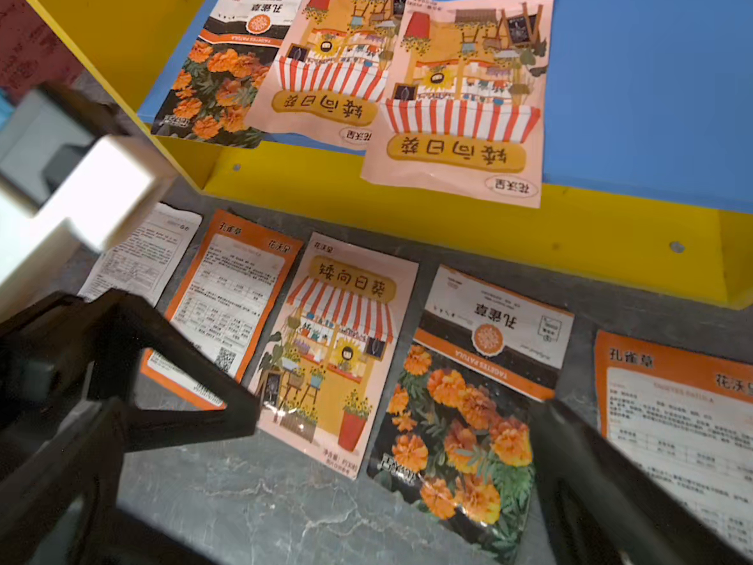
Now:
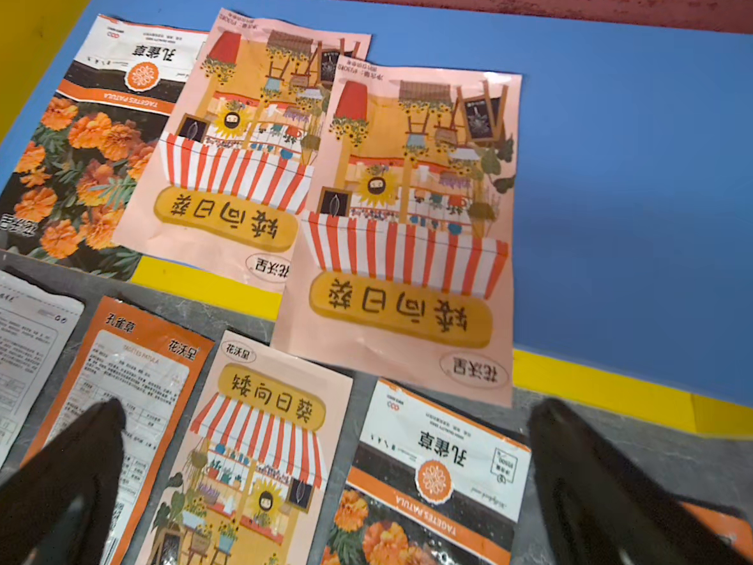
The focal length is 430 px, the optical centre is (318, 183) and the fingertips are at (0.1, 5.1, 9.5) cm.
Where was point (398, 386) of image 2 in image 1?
[457, 271]
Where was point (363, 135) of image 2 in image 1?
[427, 47]
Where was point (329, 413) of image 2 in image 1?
[399, 290]
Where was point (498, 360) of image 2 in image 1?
[530, 180]
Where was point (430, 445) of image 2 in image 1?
[484, 313]
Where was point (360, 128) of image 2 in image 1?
[424, 43]
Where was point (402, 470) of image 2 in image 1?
[460, 331]
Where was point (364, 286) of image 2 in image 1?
[427, 139]
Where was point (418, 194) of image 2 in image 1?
[469, 81]
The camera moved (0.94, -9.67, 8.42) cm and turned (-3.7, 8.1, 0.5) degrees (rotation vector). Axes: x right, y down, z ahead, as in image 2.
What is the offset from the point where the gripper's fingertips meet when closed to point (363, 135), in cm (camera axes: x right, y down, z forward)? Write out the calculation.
Match in image 1: (427, 47)
Lens distortion: small, but non-square pixels can throw off triangulation
Estimated depth ≈ 26.2 cm
Right of the camera ≈ 2.8 cm
Down from the camera ≈ -2.7 cm
Offset = (right, down, depth) − fingertips = (2.8, -2.7, 26.2) − (0.1, 5.1, 9.5) = (2.7, -7.8, 16.7) cm
Between the fingers? no
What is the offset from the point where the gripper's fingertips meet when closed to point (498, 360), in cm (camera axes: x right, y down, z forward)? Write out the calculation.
Match in image 1: (530, 180)
Lens distortion: small
With the camera's turn undone = (530, 180) rotated by (3.7, -8.1, -0.5) degrees = (459, 152)
Disparity in y = 152 − 360 = -208 px
Pixels from centre = 152 − 183 = -31 px
Depth = (focal length × move down − pixels from centre × move ahead) / disparity = (430 × (-9.67) − (-31) × 8.42) / (-208) = (-4158.1 − (-261.02)) / (-208) = -3897.08 / (-208) = 18.7 cm
Right of the camera ≈ 7.9 cm
Down from the camera ≈ 7.2 cm
Offset = (right, down, depth) − fingertips = (7.9, 7.2, 18.7) − (0.1, 5.1, 9.5) = (7.8, 2.1, 9.2) cm
Between the fingers? no
